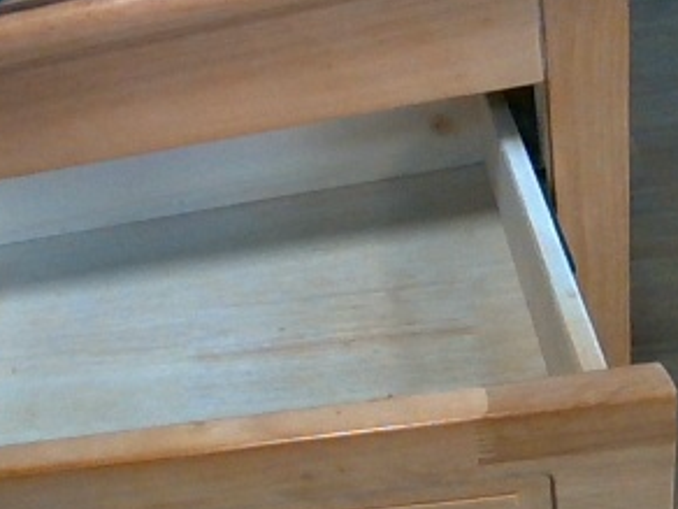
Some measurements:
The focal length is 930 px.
- How far away from the viewer does the surface at x=349, y=261 sit? Answer in a sentence.
- The surface at x=349, y=261 sits about 519 mm away.
- Work out whether the surface at x=379, y=479 or the surface at x=298, y=356 is the more distant one. Tell me briefly.
- The surface at x=298, y=356.
- Compute the norm of the vector from the surface at x=361, y=347 to the surface at x=298, y=356. Tell me briefly.
- Around 32 mm.
- Tell me the distance from the camera to the surface at x=621, y=249. Answer in a sentence.
- It's about 493 mm away.
- How far is the surface at x=149, y=342 from me, looking through this camera? Tell me briefly.
- Estimated at 498 mm.
- Where along the depth axis is the surface at x=361, y=347, counting from the camera? Answer in a sentence.
- The depth is 468 mm.
- How far back from the lens is the surface at x=258, y=314? Answer in a sentence.
- The surface at x=258, y=314 sits about 501 mm away.
